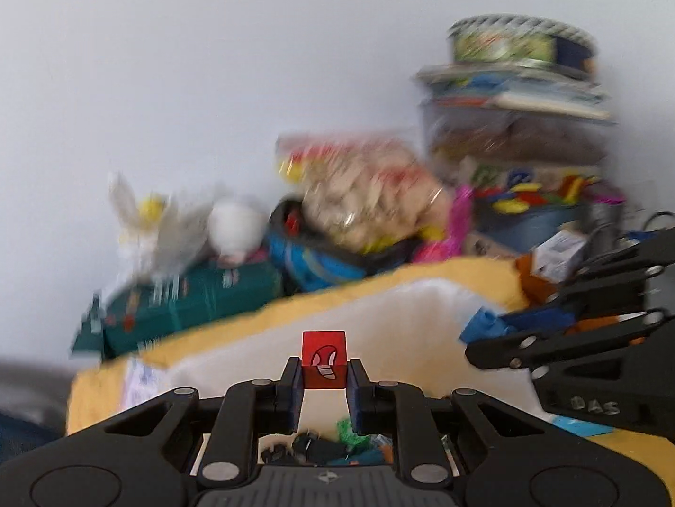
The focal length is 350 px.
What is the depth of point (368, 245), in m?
0.478
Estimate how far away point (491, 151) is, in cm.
44.7
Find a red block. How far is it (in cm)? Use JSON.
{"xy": [323, 351], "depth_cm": 13.9}
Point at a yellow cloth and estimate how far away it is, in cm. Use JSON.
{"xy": [96, 390], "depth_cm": 34.7}
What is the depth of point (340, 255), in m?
0.461
